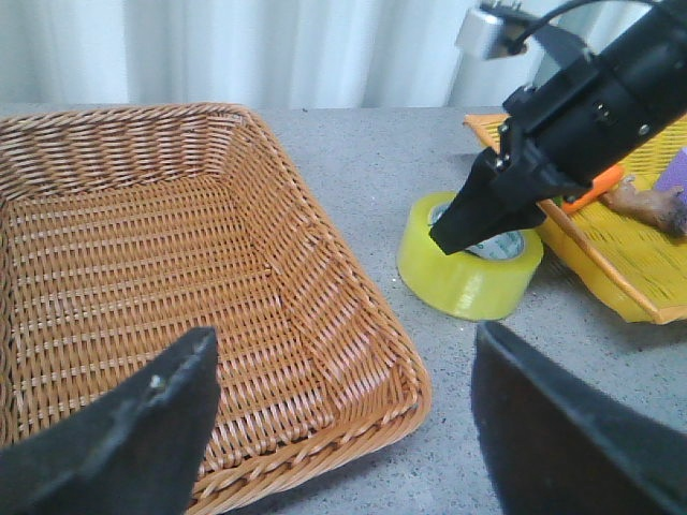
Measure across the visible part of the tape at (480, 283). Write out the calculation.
Physical size ~ 10.3 cm
Opposite edges: (405, 232), (525, 289)
Apparent size = sqrt((525 - 405)**2 + (289 - 232)**2) = 133 px
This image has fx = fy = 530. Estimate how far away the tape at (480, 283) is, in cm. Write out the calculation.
Distance from the camera = focal length * physical size / apparent size = 530 * 10.3 / 133 = 41.0 cm
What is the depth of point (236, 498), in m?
0.23
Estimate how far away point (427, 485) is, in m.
0.31
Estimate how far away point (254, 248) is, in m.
0.42
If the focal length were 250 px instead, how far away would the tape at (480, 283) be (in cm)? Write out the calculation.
Distance from the camera = focal length * physical size / apparent size = 250 * 10.3 / 133 = 19.4 cm
